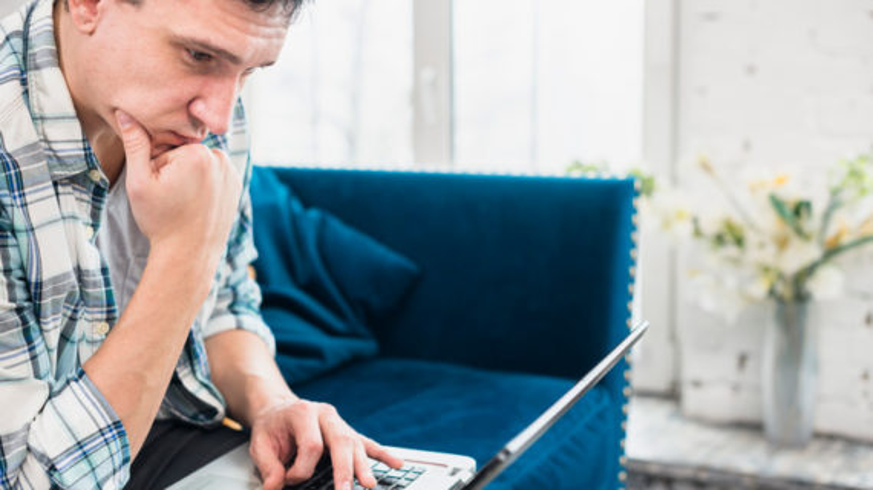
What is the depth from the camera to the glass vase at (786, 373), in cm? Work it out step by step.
Opposite edges: (790, 302), (790, 446)
True size across the view ≈ 33.1 cm
Size in pixels = 446 - 302 = 144 px
Focal length ≈ 940 px
Depth = focal length × true size / size in pixels = 940 × 33.1 / 144 = 216.1 cm
